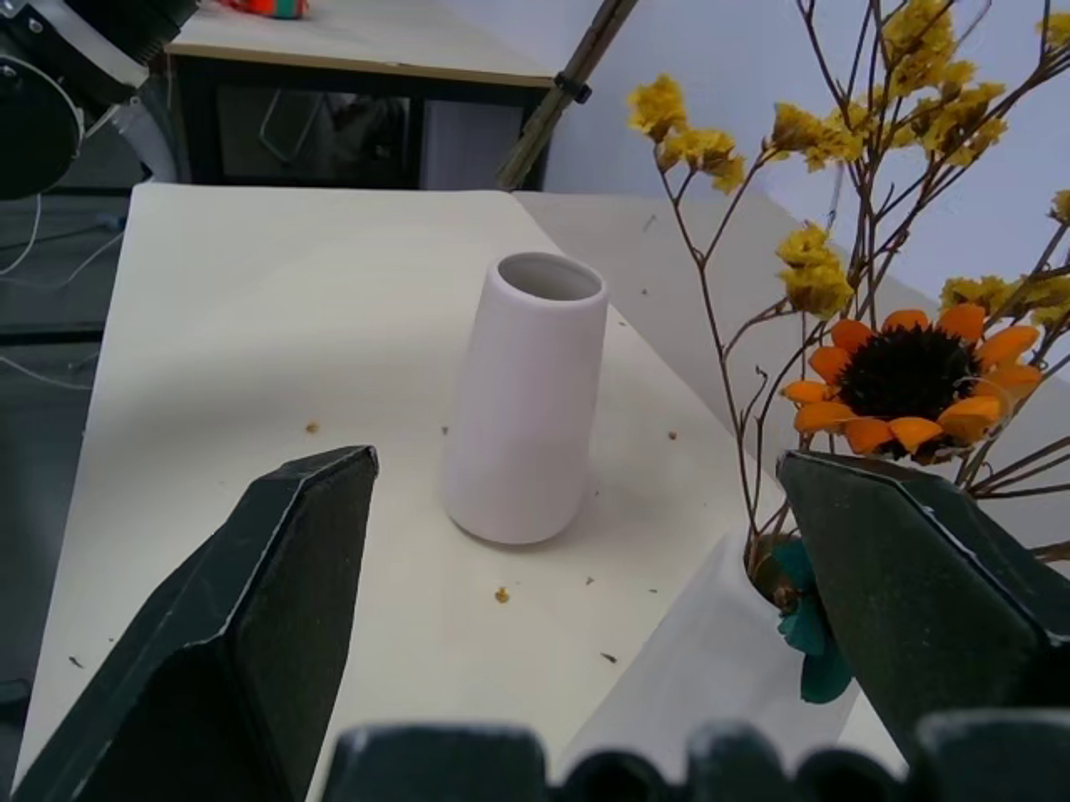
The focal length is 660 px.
Q: From the camera, how far is the vase seen at (x=514, y=466)? No need to be exact.
A: 0.32 metres
Q: The vase seen at (x=514, y=466) length? No need to be exact.
A: 0.15 metres
Q: For a two-finger grasp, how wide is the vase seen at (x=514, y=466)? No need to be exact.
A: 0.07 metres
